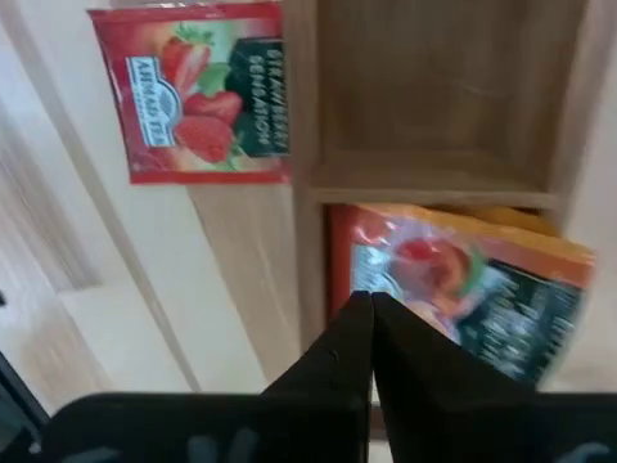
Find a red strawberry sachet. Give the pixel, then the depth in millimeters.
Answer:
(196, 89), 153 millimeters

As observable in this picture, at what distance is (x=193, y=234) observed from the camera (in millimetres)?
184

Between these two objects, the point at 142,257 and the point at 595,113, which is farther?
the point at 142,257

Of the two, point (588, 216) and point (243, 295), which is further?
point (243, 295)

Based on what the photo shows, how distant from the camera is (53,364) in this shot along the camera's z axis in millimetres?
232

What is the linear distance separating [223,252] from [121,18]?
96 mm

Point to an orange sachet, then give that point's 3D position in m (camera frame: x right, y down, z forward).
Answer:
[471,290], at (0.048, 0.017, 0.120)

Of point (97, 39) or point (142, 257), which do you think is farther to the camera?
point (142, 257)

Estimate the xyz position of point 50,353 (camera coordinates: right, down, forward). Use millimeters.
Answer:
(-137, 65, 228)

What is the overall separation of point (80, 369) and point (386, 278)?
0.624 feet

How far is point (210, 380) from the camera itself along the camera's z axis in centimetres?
22.3

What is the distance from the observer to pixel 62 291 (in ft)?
0.68

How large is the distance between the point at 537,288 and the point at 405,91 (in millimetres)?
79

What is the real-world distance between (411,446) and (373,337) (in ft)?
0.07

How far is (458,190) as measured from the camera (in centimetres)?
12.4

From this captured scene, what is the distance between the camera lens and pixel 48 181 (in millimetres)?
181

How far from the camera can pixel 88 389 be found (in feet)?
0.78

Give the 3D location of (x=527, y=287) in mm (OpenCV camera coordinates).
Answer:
(62, 16, 115)

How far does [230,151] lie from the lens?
0.532ft
